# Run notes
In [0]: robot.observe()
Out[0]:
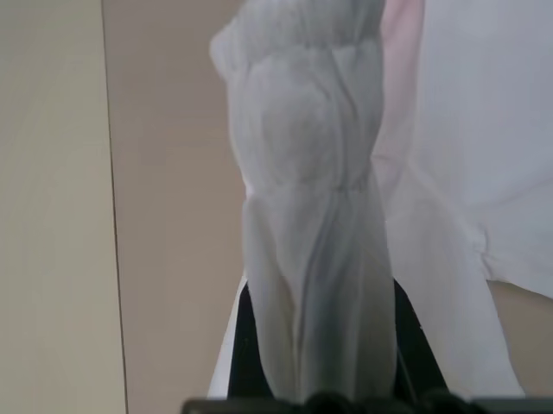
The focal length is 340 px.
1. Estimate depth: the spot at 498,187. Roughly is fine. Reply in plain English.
In this image, the depth of the spot at 498,187 is roughly 169 millimeters.
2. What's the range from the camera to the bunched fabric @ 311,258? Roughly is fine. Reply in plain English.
The depth at the bunched fabric @ 311,258 is 79 millimeters.
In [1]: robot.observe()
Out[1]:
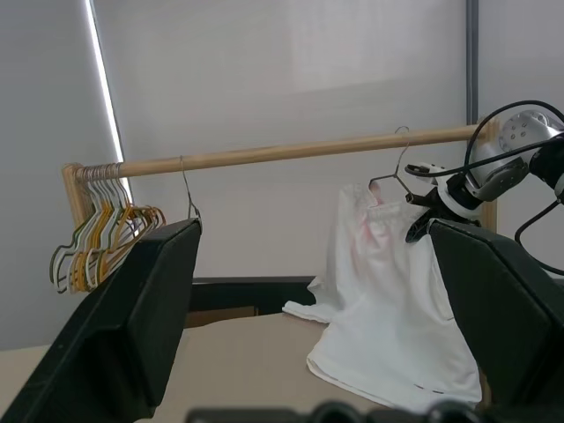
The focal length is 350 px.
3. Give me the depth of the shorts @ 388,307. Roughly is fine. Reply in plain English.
Relative to the camera, the shorts @ 388,307 sit at a depth of 585 millimeters.
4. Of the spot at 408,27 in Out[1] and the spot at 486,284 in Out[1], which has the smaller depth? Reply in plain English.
In the comparison between the spot at 408,27 in Out[1] and the spot at 486,284 in Out[1], the closer to the camera is the spot at 486,284 in Out[1].
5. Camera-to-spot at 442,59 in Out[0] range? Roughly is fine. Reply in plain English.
The depth at the spot at 442,59 in Out[0] is 200 millimeters.
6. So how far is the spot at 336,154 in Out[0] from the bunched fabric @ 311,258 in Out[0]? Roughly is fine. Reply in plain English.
The direct distance between the spot at 336,154 in Out[0] and the bunched fabric @ 311,258 in Out[0] works out to 26 millimeters.
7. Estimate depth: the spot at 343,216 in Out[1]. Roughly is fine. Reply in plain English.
The distance from the camera to the spot at 343,216 in Out[1] is 659 millimeters.
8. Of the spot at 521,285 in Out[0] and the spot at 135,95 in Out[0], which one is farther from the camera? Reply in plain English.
For the spot at 135,95 in Out[0] versus the spot at 521,285 in Out[0], the deeper object is the spot at 135,95 in Out[0].
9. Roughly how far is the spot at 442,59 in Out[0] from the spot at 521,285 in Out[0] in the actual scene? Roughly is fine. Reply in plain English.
The spot at 442,59 in Out[0] and the spot at 521,285 in Out[0] sit about 134 millimeters from each other.
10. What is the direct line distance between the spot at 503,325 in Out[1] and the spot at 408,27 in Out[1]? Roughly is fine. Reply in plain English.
distance from the spot at 503,325 in Out[1] to the spot at 408,27 in Out[1] is roughly 1140 millimeters
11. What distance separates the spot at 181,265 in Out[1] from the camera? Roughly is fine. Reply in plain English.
The z-distance from the camera to the spot at 181,265 in Out[1] is 85 millimeters.
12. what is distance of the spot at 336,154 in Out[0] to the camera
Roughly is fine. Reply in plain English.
The spot at 336,154 in Out[0] lies at roughly 83 millimeters from the camera.
